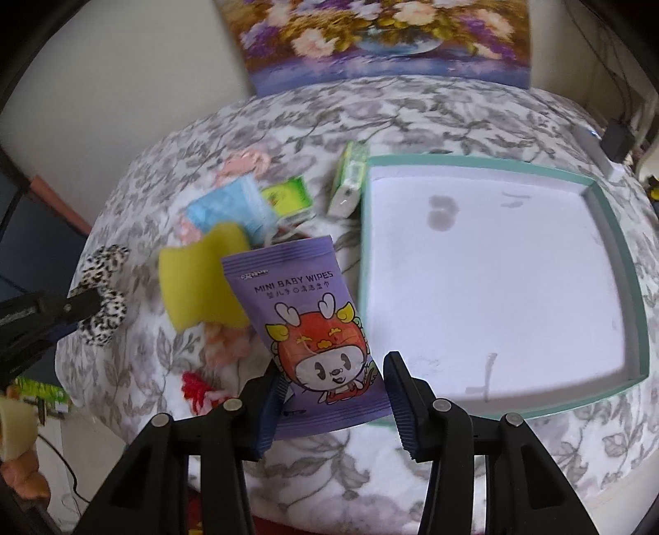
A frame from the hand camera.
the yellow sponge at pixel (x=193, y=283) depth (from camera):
16.7 cm.
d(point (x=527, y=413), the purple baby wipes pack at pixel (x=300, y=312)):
18.5 cm.
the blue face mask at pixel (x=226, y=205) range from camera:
20.2 cm.
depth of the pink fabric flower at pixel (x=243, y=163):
26.9 cm.
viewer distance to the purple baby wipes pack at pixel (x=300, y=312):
10.1 cm.
